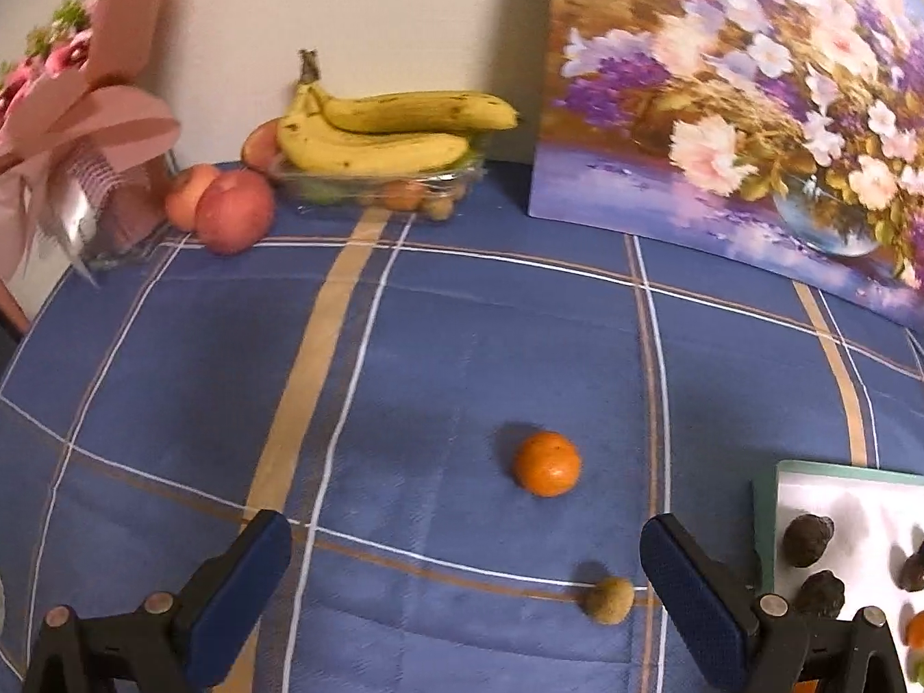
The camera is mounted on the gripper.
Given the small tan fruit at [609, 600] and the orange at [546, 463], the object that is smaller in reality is the small tan fruit.
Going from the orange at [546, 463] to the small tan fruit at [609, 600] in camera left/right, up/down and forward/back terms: 3.0 cm to the right, 6.6 cm down and 3.1 cm back.
